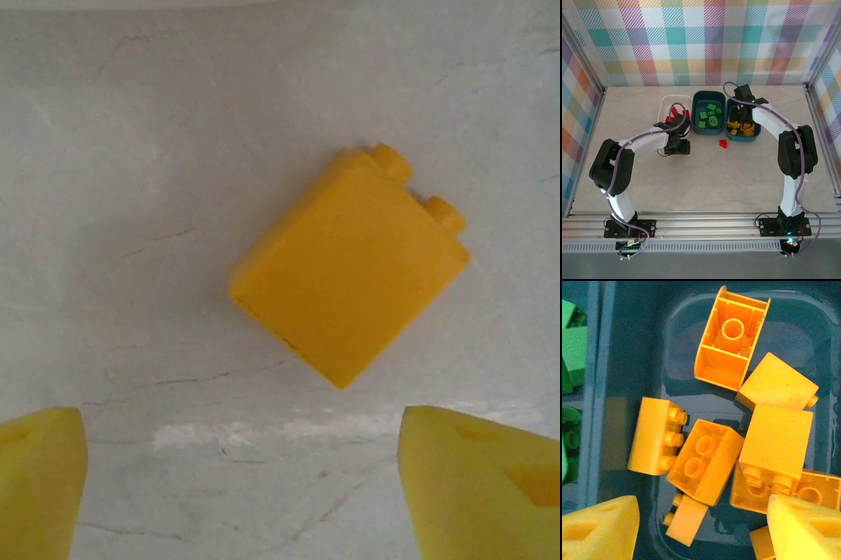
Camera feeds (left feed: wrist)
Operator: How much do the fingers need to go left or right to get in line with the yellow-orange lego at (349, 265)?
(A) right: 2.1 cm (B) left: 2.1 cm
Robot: A
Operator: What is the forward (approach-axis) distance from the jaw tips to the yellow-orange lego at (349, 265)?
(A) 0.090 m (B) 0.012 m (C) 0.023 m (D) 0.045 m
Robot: C
